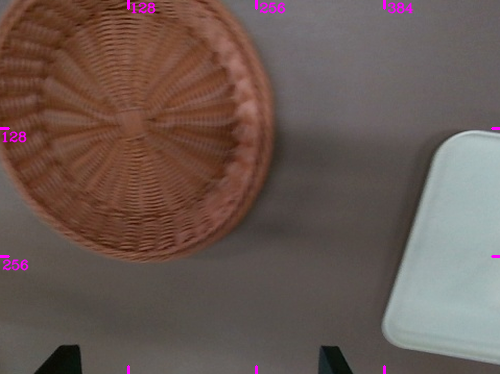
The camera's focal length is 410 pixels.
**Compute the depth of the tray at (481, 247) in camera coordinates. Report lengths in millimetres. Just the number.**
445

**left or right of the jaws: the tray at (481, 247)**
right

